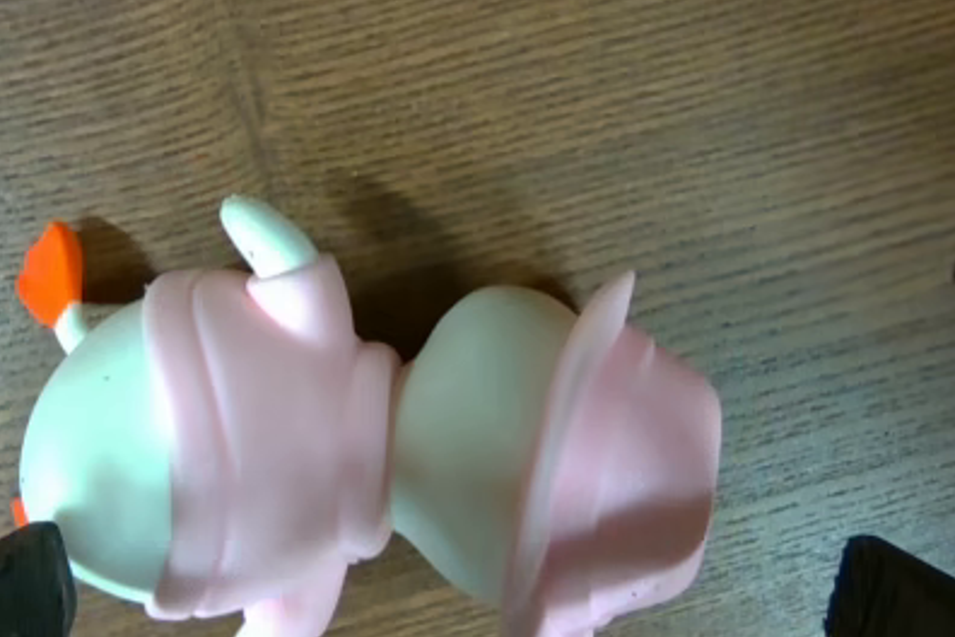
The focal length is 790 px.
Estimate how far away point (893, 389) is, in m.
0.168
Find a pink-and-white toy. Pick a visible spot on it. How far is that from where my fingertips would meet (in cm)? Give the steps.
Where the fingertips would meet: at (463, 564), depth ≈ 9.5 cm
Pink-and-white toy: at (239, 445), depth ≈ 10.8 cm
Forward = object depth - fingertip depth = 10.8 - 9.5 = 1.3 cm
Right of the fingertips ≈ -3.1 cm
Down from the fingertips ≈ -1.2 cm
Straight-line distance = √(forward² + right² + down²) = √(1.3² + (-3.1)² + (-1.2)²) = 3.6 cm
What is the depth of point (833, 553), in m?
0.170
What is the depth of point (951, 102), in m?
0.162
